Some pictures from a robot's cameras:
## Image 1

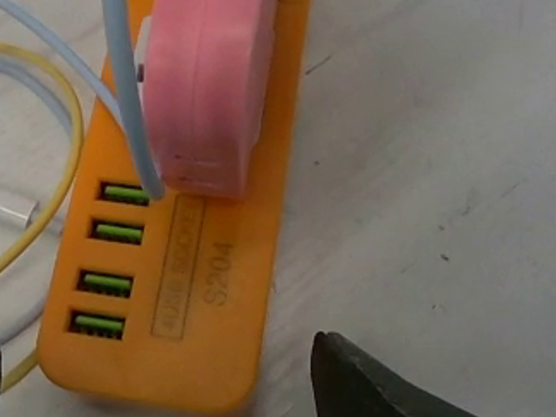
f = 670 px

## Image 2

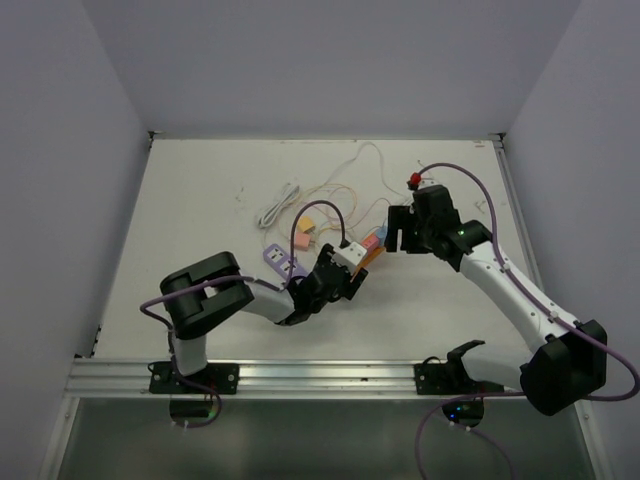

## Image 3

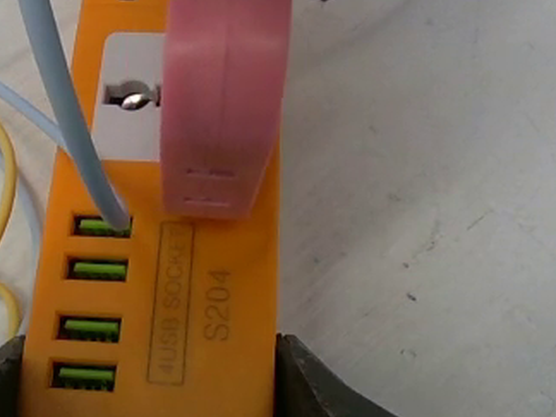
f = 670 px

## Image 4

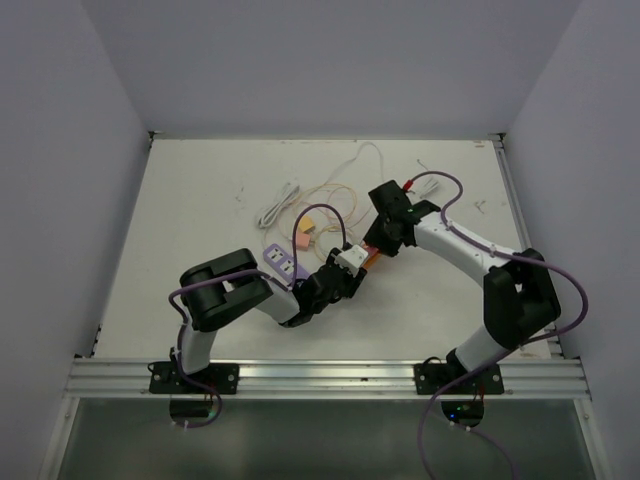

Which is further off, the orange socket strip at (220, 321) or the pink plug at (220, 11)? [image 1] orange socket strip
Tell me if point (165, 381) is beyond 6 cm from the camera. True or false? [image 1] true
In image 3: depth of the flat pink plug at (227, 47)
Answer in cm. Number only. 8.7
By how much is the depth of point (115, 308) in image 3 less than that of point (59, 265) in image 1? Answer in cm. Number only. 2.1
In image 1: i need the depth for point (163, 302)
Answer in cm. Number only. 14.4
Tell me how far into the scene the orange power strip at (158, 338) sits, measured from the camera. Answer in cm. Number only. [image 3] 12.4
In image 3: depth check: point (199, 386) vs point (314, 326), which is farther point (314, 326)
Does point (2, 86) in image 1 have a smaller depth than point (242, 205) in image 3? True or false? false
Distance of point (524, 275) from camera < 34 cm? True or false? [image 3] true
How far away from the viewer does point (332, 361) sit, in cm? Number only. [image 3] 15.6
